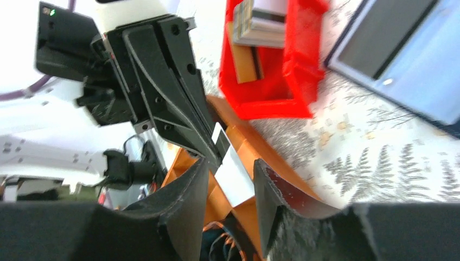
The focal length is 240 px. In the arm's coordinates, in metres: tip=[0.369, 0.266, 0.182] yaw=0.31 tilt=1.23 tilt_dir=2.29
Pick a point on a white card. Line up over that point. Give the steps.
White card: pixel (234, 174)
Going straight down, the gripper lands at: (348, 167)
Offset right in the image ≈ -0.019 m
Offset up in the image ≈ -0.007 m
Image right, in the arm's axes = (cos(yaw), sin(yaw)) = (cos(0.31), sin(0.31)) = (0.952, 0.305)
Image up, in the arm's axes = (-sin(yaw), cos(yaw)) = (-0.305, 0.952)
Move = offset right × image right + offset up × image up = -0.019 × (0.952, 0.305) + (-0.007) × (-0.305, 0.952) = (-0.016, -0.012) m
Goal = tip + move = (0.369, 0.266) + (-0.016, -0.012) = (0.353, 0.254) m
Length of the move = √((-0.016)² + (-0.012)²) = 0.02000 m
Lined up already (within 0.02 m)? 0.02000 ≥ 0.02, so no
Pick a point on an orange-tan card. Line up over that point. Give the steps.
Orange-tan card: pixel (243, 62)
Going straight down, the gripper lands at: (348, 167)
Offset right in the image ≈ -0.115 m
Offset up in the image ≈ 0.152 m
Image right, in the arm's axes = (cos(yaw), sin(yaw)) = (cos(0.31), sin(0.31)) = (0.952, 0.305)
Image up, in the arm's axes = (-sin(yaw), cos(yaw)) = (-0.305, 0.952)
Move = offset right × image right + offset up × image up = -0.115 × (0.952, 0.305) + 0.152 × (-0.305, 0.952) = (-0.156, 0.110) m
Goal = tip + move = (0.369, 0.266) + (-0.156, 0.110) = (0.213, 0.376) m
Length of the move = √((-0.156)² + 0.110²) = 0.191 m
Lined up already (within 0.02 m)? 0.191 ≥ 0.02, so no
